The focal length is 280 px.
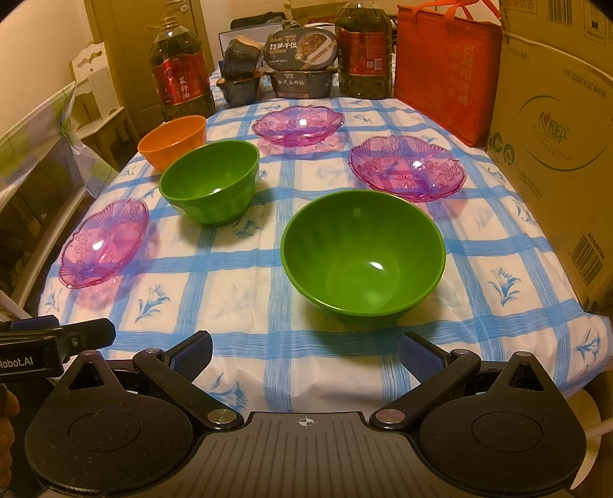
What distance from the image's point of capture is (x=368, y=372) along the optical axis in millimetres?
246

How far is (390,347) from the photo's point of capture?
25.9cm

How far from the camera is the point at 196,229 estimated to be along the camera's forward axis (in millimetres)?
395

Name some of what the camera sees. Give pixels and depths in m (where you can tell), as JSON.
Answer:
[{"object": "red fabric bag", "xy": [444, 69], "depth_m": 0.456}, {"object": "brown cardboard box", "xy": [555, 145]}, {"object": "orange plastic bowl", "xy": [172, 141]}, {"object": "green plastic bowl", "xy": [362, 254], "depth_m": 0.311}]

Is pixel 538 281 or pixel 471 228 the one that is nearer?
pixel 538 281

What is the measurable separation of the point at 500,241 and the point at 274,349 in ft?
1.061

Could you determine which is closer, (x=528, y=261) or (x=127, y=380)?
(x=127, y=380)

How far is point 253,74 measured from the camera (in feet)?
2.168

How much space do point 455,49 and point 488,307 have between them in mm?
506

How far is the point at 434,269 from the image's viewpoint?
0.233 meters

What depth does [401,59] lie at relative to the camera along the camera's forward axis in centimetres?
57.7

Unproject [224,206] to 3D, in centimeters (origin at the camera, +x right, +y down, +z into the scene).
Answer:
(-10.2, -7.2, 34.7)

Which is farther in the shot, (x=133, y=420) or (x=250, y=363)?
(x=250, y=363)

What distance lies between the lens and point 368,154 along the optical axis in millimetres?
435

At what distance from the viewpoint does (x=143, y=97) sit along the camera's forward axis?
1704 mm

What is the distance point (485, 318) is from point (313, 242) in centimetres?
20.4

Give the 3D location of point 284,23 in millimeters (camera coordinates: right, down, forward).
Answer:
(-84, -964, 844)

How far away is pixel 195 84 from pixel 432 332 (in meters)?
0.780
